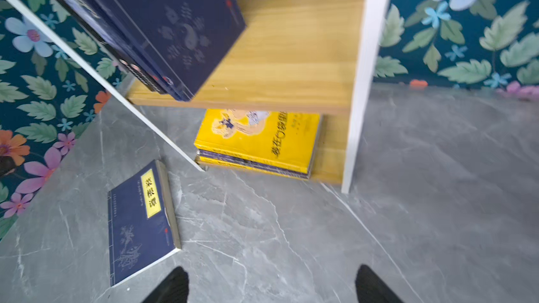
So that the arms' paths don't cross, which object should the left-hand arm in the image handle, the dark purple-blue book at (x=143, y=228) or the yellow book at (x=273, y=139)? The dark purple-blue book
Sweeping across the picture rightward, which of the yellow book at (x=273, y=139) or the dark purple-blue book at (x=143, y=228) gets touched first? The dark purple-blue book
